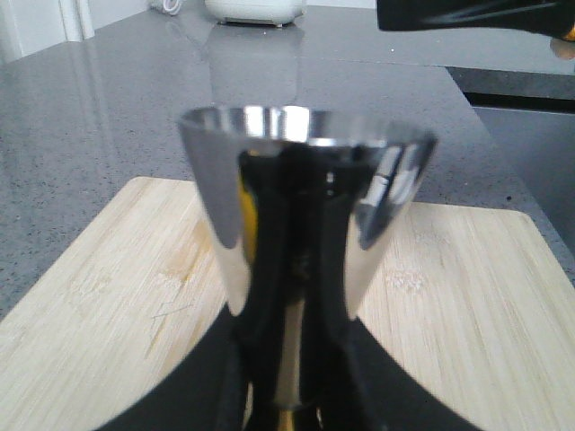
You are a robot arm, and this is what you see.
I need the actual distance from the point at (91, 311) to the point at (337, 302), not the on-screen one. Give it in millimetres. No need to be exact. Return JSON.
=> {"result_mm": 172}
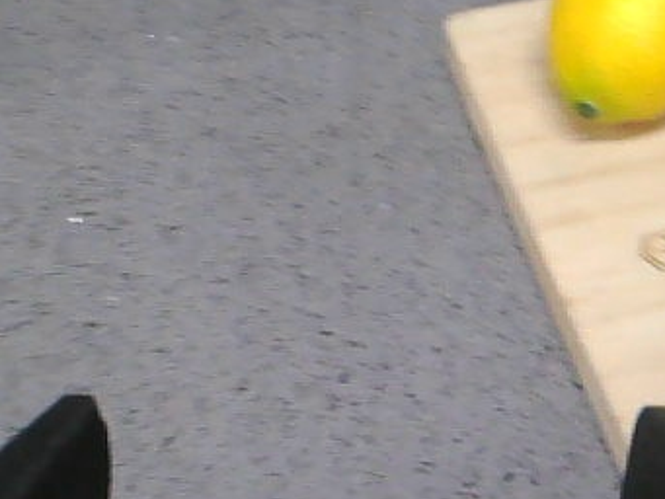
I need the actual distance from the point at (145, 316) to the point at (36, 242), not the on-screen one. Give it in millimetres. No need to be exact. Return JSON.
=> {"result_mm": 55}
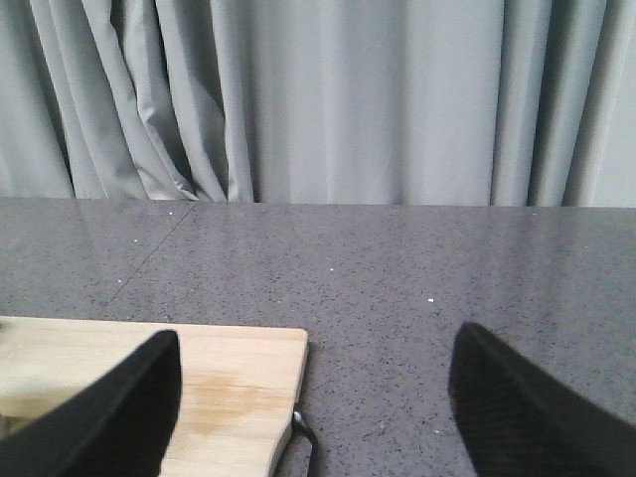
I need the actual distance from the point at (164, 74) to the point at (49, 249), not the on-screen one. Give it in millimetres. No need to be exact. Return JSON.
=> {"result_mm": 272}
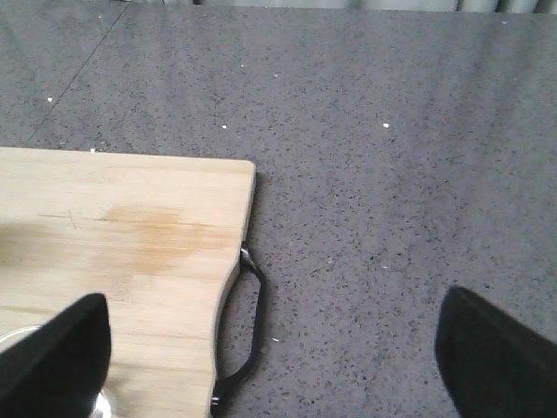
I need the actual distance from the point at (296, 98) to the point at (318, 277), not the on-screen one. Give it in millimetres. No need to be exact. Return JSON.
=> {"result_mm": 217}
